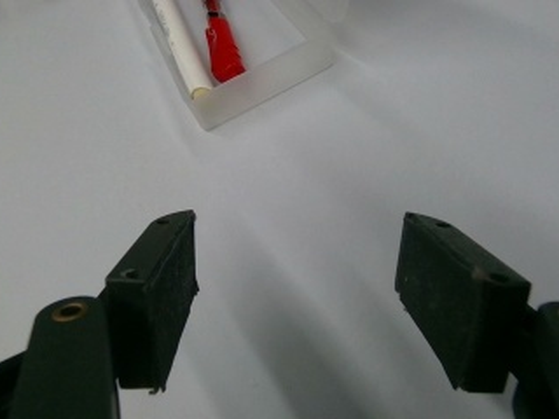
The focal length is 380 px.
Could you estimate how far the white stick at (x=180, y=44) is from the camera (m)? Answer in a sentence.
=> It's 0.200 metres away.
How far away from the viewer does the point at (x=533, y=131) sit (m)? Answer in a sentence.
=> I'd say 0.139 metres.
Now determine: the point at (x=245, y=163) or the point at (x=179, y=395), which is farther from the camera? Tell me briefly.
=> the point at (x=245, y=163)
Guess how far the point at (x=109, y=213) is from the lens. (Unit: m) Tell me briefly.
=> Depth: 0.168 metres.
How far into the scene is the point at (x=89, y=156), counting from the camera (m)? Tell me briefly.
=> Around 0.190 metres.
